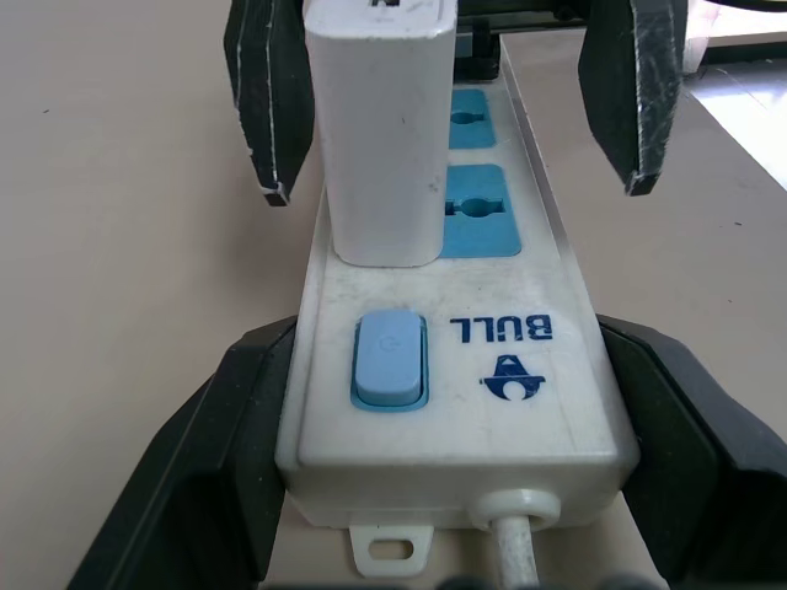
Query: Judging by the image, how wide do you think the blue switch near (391, 334) is?
Result: 1.2 cm
Query: Estimate depth: the blue switch near (391, 334).
(A) 4.7 cm
(B) 15.7 cm
(C) 8.6 cm
Result: (C) 8.6 cm
